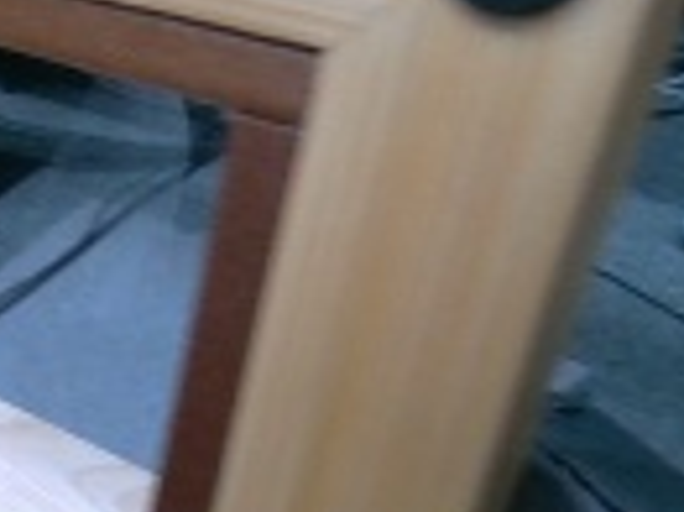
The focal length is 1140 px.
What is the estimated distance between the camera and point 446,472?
7.8 centimetres

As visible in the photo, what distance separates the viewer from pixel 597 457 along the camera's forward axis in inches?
3.44

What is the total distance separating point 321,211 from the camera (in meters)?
0.078

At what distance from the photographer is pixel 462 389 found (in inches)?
3.01

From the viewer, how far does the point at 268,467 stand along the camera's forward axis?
0.083 metres

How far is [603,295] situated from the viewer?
4.930 ft

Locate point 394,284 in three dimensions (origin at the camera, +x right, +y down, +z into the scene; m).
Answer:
(0.003, 0.002, 0.077)

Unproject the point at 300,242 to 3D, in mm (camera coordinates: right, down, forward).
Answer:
(-3, -1, 79)

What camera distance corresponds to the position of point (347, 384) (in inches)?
3.12

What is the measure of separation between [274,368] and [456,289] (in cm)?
1.4

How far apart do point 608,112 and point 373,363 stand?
21 millimetres

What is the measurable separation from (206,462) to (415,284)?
0.070ft

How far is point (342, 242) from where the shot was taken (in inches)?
3.07

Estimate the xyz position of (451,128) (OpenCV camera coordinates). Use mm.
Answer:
(6, -8, 74)

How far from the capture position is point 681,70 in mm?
1909
